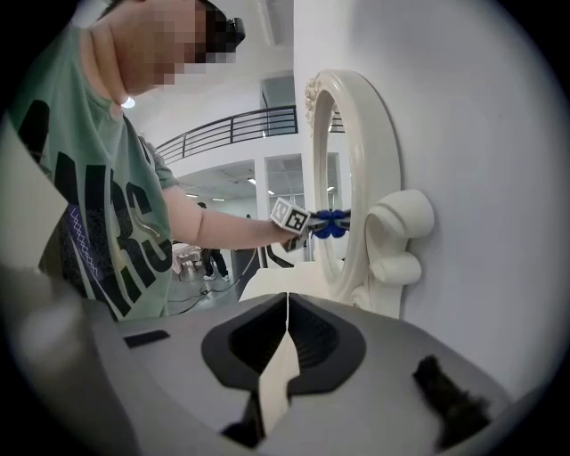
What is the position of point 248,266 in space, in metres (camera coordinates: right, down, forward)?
(-0.334, 0.335, 1.131)

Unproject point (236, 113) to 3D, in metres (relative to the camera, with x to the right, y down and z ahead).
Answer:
(-1.116, -2.581, 2.382)

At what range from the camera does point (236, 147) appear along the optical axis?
243.2 centimetres

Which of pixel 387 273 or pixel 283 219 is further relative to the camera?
pixel 283 219

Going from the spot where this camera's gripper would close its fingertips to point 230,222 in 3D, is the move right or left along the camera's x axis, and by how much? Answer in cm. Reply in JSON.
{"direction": "left", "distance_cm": 14.9}

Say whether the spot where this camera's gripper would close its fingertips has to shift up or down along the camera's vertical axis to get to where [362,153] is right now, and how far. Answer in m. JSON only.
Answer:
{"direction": "up", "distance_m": 0.139}

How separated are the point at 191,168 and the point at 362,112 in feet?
11.833

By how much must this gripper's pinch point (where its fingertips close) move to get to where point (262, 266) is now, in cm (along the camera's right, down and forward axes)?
(-19.8, 27.5, 101.3)

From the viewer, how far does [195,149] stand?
259.0cm

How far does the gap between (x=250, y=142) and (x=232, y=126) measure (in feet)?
2.307

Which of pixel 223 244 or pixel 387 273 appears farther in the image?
pixel 223 244

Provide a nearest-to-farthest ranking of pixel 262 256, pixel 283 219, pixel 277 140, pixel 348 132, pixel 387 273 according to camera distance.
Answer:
pixel 387 273 < pixel 348 132 < pixel 283 219 < pixel 262 256 < pixel 277 140

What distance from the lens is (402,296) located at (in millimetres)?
114

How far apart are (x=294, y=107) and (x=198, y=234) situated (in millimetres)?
3198

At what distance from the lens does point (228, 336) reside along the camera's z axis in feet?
0.162

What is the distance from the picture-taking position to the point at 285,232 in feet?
1.311

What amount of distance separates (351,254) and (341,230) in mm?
274

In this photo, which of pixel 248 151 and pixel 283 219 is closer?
pixel 283 219

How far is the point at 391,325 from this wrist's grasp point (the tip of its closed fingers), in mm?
84

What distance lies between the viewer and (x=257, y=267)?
1.135 meters

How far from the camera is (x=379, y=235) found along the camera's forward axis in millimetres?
124

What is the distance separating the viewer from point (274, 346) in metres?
0.084

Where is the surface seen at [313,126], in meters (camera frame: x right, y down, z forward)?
(0.099, -0.374, 0.423)

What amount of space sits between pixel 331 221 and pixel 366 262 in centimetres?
29.2

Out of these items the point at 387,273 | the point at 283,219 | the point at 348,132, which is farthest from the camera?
the point at 283,219

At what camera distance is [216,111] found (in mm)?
2385

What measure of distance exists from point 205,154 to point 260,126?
4.485ft
